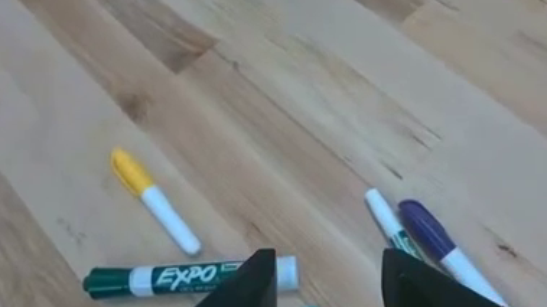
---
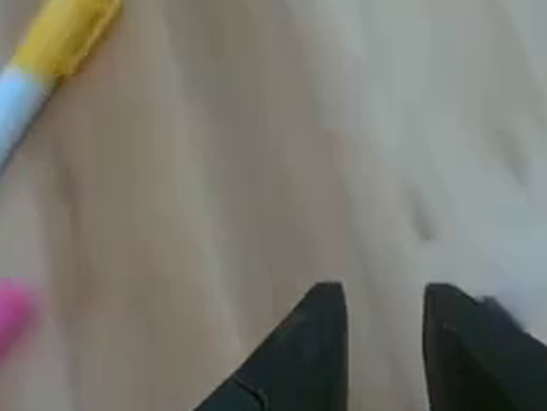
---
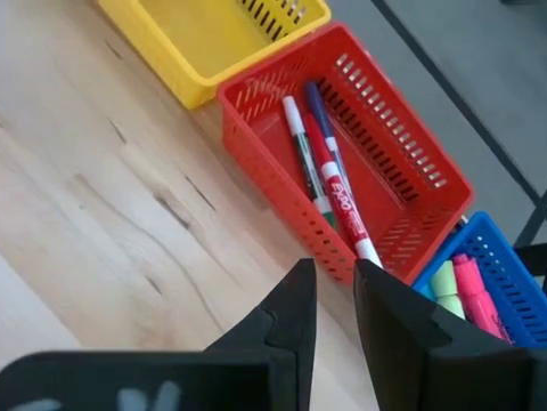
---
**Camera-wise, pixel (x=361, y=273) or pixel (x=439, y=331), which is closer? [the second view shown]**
Pixel (x=439, y=331)

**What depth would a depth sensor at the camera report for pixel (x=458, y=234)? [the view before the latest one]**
~18.1 centimetres

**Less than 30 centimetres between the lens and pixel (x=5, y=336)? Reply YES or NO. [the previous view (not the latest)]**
YES

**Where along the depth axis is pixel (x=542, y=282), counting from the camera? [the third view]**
~32.8 centimetres

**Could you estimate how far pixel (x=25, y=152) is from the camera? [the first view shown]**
~32.2 centimetres

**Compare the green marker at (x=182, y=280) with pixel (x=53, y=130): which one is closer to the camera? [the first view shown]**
The green marker at (x=182, y=280)

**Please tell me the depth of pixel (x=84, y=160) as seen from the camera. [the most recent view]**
~22.1 centimetres

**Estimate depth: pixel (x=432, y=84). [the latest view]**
~166.8 centimetres

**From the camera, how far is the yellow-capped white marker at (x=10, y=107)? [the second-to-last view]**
~19.7 centimetres

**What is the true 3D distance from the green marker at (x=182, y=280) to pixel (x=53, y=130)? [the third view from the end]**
~15.2 centimetres

